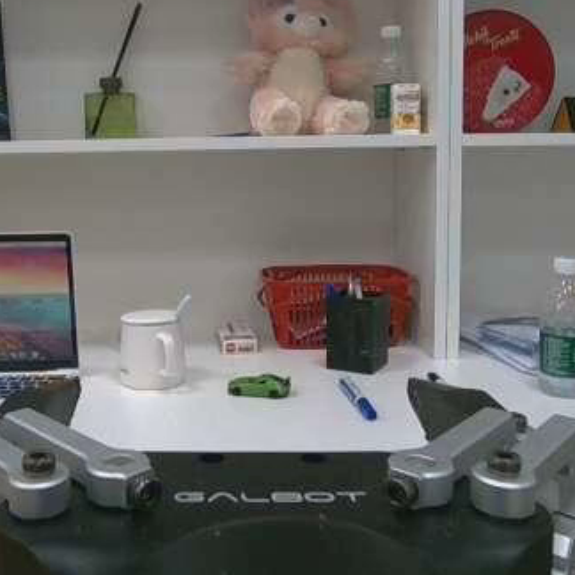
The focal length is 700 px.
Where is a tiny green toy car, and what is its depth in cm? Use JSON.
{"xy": [252, 385], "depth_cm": 91.1}
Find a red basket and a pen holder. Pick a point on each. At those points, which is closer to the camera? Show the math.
Red basket: pixel (293, 293), depth ≈ 112.3 cm
Pen holder: pixel (355, 320), depth ≈ 99.8 cm
Depths: 99.8 < 112.3
Answer: pen holder
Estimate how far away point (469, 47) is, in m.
1.172
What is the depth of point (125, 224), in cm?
128.4
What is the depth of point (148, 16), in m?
1.246
